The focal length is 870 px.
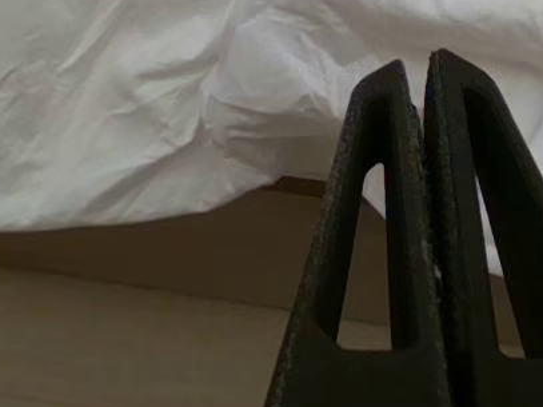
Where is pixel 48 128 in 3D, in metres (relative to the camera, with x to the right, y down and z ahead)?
(-0.118, -0.041, 0.479)

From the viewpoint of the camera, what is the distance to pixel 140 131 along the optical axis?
466 millimetres

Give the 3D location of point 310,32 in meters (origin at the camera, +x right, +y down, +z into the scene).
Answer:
(0.016, -0.069, 0.346)

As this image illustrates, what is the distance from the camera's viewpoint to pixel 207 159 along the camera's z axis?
1.520ft

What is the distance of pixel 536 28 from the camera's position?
9.83 inches

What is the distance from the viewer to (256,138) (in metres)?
0.402

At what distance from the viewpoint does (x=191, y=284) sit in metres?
0.846

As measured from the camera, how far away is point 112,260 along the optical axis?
853mm

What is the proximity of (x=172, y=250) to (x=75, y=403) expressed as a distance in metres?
0.160

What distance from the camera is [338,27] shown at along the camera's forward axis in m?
0.330

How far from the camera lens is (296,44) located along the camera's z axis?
0.352 meters

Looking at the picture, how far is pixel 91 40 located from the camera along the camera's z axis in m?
0.462

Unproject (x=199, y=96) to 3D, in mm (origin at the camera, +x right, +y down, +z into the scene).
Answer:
(-35, -54, 441)
